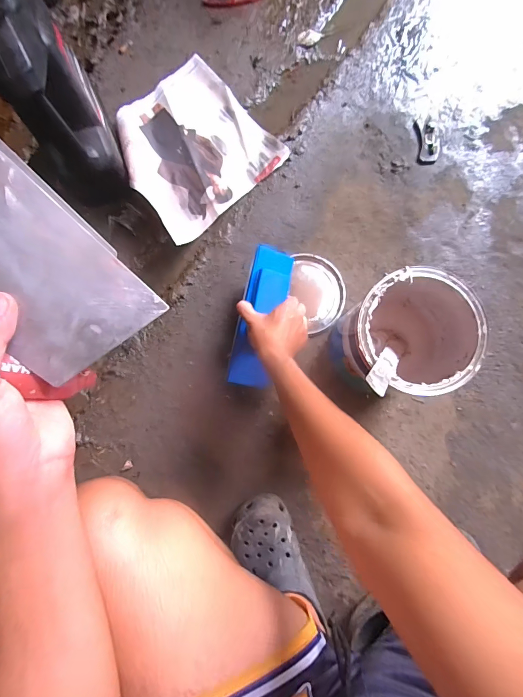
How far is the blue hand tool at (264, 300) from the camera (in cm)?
54.6
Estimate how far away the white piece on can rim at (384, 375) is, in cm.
41.6
